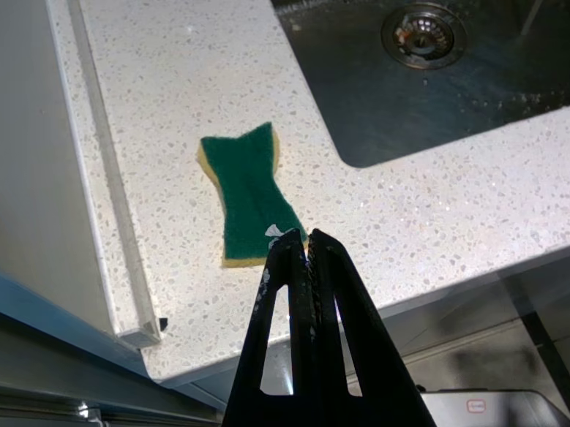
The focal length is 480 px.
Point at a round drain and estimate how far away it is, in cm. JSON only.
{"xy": [421, 30], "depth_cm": 66.7}
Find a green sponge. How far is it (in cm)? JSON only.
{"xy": [236, 159], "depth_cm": 33.9}
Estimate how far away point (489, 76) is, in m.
0.638
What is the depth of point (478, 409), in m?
0.874
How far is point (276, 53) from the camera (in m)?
0.379
